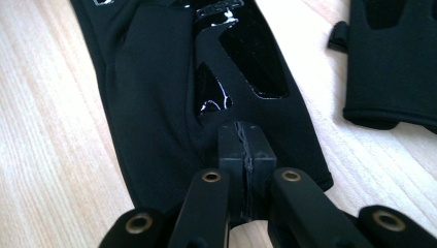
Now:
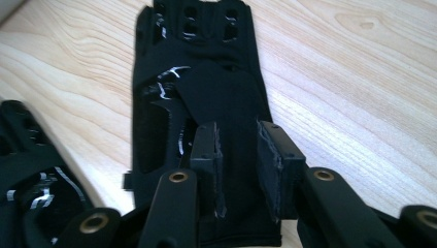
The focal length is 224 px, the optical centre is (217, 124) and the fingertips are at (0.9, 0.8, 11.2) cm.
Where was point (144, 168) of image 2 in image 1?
[373, 25]
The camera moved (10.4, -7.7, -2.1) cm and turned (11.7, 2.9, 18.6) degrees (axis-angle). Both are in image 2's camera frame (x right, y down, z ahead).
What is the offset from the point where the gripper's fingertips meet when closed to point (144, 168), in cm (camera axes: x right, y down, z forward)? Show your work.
Same point in image 1: (373, 25)
Lens distortion: small
Without the rotation = (373, 25) rotated by (-11.7, -2.9, -18.6) degrees = (317, 40)
Shift in x = 317 − 144 = 173 px
Pixels from centre = 317 − 217 = 100 px
Depth = (focal length × move right − pixels from centre × move ahead) ÷ shift = (224 × 10.4 − 100 × (-2.1)) ÷ 173 = (2329.6 − (-210)) ÷ 173 = 2539.6 ÷ 173 = 14.7 cm
Right of the camera = (x − centre x) × depth ÷ focal length = (144 − 217) × 14.7 ÷ 224 = -4.8 cm
Down from the camera = (y − centre y) × depth ÷ focal length = (168 − 124) × 14.7 ÷ 224 = 2.9 cm
From the fingertips = (right, down, depth) − fingertips = (-4.8, 2.9, 14.7) − (0.9, 0.8, 11.2) = (-5.7, 2.1, 3.5) cm
Would the fingertips close on that exact spot? no
